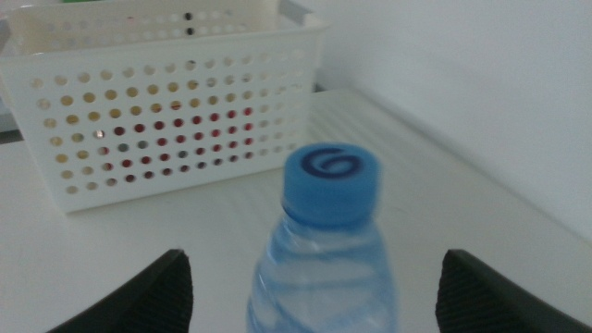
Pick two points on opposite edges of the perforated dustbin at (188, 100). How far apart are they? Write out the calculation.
True size ≈ 23.6 cm
Endpoints: (11, 111), (310, 94)
Size in pixels = sqrt((310 - 11)^2 + (111 - 94)^2) = 299 px
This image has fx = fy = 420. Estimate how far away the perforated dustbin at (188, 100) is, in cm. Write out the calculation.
Depth = focal length * true size / size in pixels = 420 * 23.6 / 299 = 33.2 cm
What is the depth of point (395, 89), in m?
0.546
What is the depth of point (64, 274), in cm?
32.1
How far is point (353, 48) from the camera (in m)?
0.606
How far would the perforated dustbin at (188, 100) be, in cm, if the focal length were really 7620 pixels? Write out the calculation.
Depth = focal length * true size / size in pixels = 7620 * 23.6 / 299 = 601.4 cm
